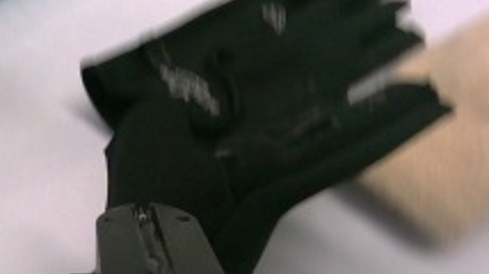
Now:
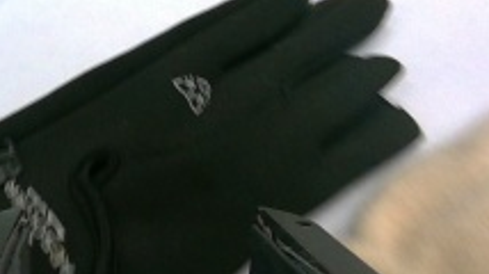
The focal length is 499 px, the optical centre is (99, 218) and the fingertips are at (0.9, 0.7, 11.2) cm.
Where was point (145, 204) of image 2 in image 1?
[255, 74]
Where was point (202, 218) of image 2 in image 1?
[291, 82]
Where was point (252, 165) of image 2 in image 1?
[318, 54]
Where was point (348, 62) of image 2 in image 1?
[372, 1]
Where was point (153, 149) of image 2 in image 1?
[255, 47]
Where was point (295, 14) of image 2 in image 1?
out of view
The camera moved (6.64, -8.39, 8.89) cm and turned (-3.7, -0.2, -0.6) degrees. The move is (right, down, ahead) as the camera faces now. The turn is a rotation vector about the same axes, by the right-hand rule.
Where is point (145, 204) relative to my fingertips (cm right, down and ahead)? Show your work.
Same point in image 1: (255, 74)
Lens distortion: small
Without the rotation = (255, 74) rotated by (3.7, 0.2, 0.6) degrees = (262, 40)
Shift in y = 40 − 204 = -164 px
Pixels from centre = 40 − 218 = -178 px
Depth = (focal length × move down − pixels from centre × move ahead) ÷ shift = (499 × (-8.39) − (-178) × 8.89) ÷ (-164) = (-4186.61 − (-1582.42)) ÷ (-164) = -2604.19 ÷ (-164) = 15.9 cm
Right of the camera = (x − centre x) × depth ÷ focal length = (145 − 99) × 15.9 ÷ 499 = 1.5 cm
Down from the camera = (y − centre y) × depth ÷ focal length = (204 − 218) × 15.9 ÷ 499 = -0.4 cm
From the fingertips = (right, down, depth) − fingertips = (1.5, -0.4, 15.9) − (0.9, 0.7, 11.2) = (0.6, -1.1, 4.7) cm
Is that point where the fingertips would close? no
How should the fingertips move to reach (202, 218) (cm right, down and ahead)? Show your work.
Same point in image 1: (291, 82)
Lens distortion: small
Without the rotation = (291, 82) rotated by (3.7, 0.2, 0.6) degrees = (298, 49)
Shift in y = 49 − 218 = -169 px
Pixels from centre = 49 − 218 = -169 px
Depth = (focal length × move down − pixels from centre × move ahead) ÷ shift = (499 × (-8.39) − (-169) × 8.89) ÷ (-169) = (-4186.61 − (-1502.41)) ÷ (-169) = -2684.2 ÷ (-169) = 15.9 cm
Right of the camera = (x − centre x) × depth ÷ focal length = (202 − 99) × 15.9 ÷ 499 = 3.3 cm
Down from the camera = (y − centre y) × depth ÷ focal length = (218 − 218) × 15.9 ÷ 499 = 0.0 cm
From the fingertips = (right, down, depth) − fingertips = (3.3, 0.0, 15.9) − (0.9, 0.7, 11.2) = (2.4, -0.7, 4.7) cm
Is that point where the fingertips would close? no
